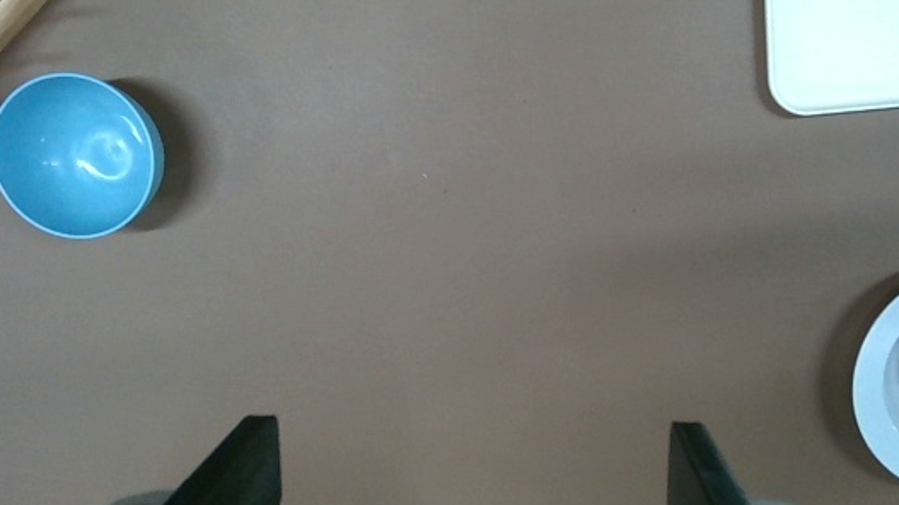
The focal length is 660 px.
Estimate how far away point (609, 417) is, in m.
0.624
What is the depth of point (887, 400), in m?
0.600
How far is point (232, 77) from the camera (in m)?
0.579
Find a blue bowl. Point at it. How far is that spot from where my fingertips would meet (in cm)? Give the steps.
Where the fingertips would meet: at (475, 458), depth: about 16.4 cm
Blue bowl: at (74, 149), depth: about 56.9 cm
Ahead = object depth - fingertip depth = 56.9 - 16.4 = 40.5 cm
Right of the fingertips: about -37.4 cm
Down from the fingertips: about -11.4 cm
Total distance = sqrt(ahead^2 + right^2 + down^2) = sqrt(40.5^2 + (-37.4)^2 + (-11.4)^2) = 56.3 cm
